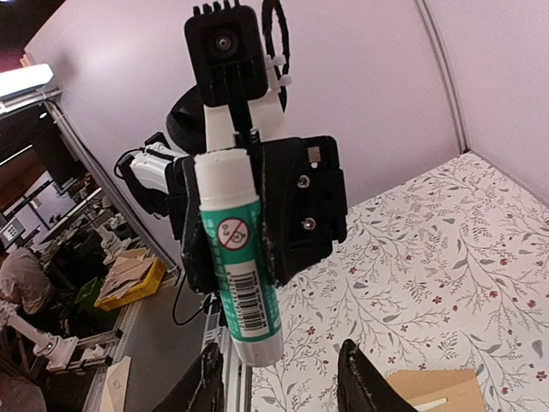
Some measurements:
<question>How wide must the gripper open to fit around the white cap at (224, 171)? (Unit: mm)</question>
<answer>17 mm</answer>
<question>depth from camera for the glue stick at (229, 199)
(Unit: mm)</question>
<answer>84 mm</answer>
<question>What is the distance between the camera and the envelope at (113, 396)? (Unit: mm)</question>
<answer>580 mm</answer>
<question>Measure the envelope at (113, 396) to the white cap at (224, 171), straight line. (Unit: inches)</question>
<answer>33 in</answer>
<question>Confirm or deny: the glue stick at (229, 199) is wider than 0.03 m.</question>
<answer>No</answer>
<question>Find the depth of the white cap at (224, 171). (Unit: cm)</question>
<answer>8 cm</answer>
